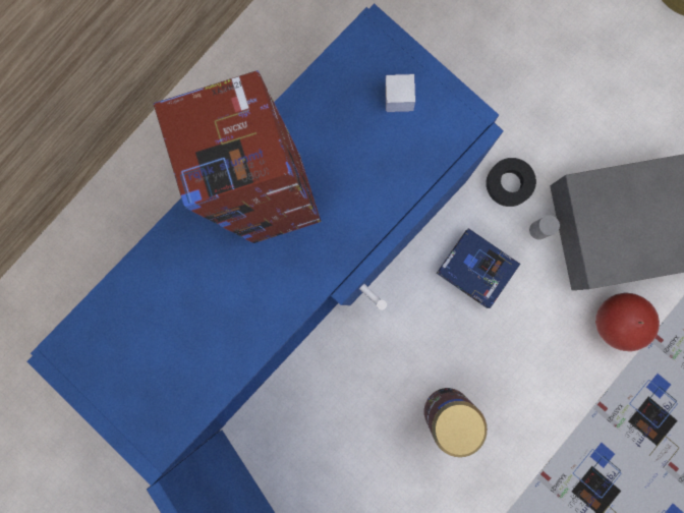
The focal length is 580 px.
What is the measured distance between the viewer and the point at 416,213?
1.927 ft

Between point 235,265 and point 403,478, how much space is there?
1.352 ft

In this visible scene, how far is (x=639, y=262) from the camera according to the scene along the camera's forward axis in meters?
0.741

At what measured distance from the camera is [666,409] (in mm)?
1386

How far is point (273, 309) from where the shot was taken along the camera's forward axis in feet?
1.926

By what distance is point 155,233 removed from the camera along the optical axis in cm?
60.1

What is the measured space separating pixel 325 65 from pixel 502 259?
36.3cm

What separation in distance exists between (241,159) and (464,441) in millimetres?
465

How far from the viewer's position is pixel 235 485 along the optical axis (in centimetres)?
74.3

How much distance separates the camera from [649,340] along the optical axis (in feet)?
2.429

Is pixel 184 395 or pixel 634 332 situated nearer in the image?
pixel 184 395

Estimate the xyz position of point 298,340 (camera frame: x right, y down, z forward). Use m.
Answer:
(-0.060, 0.116, 0.812)

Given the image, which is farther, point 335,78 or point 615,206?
point 615,206

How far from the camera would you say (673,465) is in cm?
137.4

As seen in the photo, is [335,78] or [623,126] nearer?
[335,78]

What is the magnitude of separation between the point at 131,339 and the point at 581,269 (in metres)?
0.555

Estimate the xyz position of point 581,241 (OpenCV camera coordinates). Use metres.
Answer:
(0.313, -0.019, 0.748)
